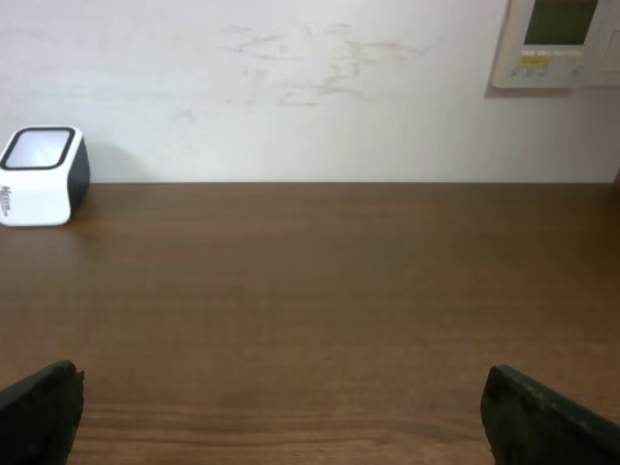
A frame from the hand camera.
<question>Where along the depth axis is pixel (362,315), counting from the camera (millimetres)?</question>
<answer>376 millimetres, roughly.</answer>
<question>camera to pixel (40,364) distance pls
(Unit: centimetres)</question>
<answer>Pixel (40,364) sits about 30.2 centimetres away.</answer>
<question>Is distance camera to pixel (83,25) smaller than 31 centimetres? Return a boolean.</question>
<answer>False</answer>
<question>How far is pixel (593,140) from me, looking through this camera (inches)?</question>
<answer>The depth is 25.4 inches.</answer>
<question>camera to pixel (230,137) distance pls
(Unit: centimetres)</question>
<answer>59.2 centimetres or so.</answer>
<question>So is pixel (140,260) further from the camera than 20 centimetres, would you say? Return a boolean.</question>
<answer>True</answer>
